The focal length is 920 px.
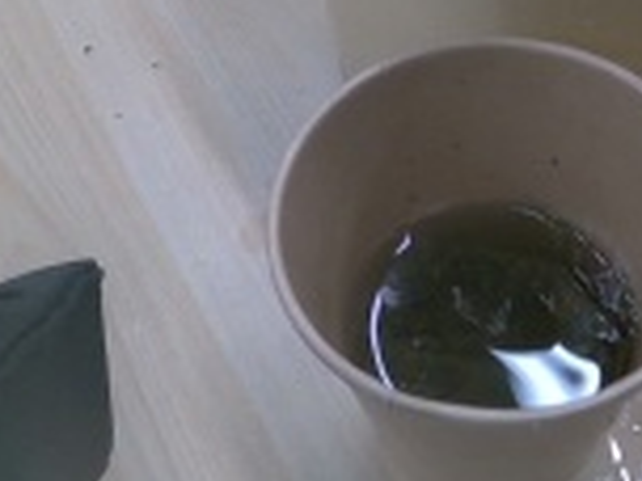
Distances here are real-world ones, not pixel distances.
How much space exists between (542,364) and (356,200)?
5.0 cm

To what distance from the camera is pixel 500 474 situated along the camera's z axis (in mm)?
171

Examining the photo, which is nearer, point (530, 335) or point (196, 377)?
point (530, 335)

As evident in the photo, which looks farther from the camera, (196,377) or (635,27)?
(196,377)

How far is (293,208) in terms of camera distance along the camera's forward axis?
0.159 metres

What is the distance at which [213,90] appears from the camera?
0.919 feet

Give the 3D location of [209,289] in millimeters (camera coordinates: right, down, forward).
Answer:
(-29, 13, 244)

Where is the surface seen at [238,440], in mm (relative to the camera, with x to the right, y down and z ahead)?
(-19, 48, 221)

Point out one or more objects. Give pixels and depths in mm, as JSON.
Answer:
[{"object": "paper cup", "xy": [496, 263], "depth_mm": 195}]

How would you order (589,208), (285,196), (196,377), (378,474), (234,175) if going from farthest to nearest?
(234,175) → (196,377) → (378,474) → (589,208) → (285,196)

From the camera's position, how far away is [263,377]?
0.228m

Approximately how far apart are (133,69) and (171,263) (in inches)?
2.89

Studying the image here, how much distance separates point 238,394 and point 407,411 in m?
0.099

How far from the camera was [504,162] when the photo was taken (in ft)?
0.618

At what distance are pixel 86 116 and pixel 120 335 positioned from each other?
7.7cm

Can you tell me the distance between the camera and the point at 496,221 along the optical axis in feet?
0.647

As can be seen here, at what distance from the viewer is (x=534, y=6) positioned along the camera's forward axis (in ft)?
0.562

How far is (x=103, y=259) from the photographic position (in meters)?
0.254
